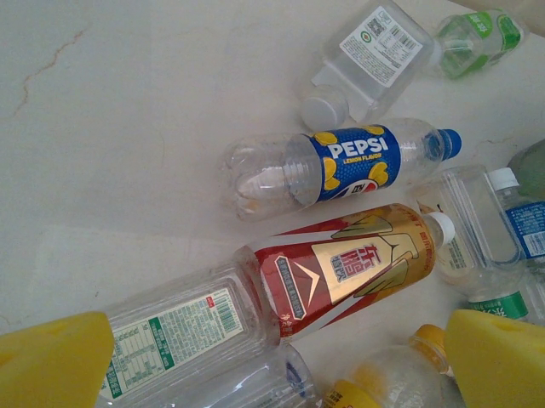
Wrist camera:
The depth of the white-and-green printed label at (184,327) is 0.179 m.
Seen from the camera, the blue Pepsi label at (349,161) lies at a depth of 0.252 m.
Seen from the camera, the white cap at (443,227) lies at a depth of 0.276 m.
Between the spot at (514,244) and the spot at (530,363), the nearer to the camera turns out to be the spot at (530,363).
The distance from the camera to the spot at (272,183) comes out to 0.233 m.
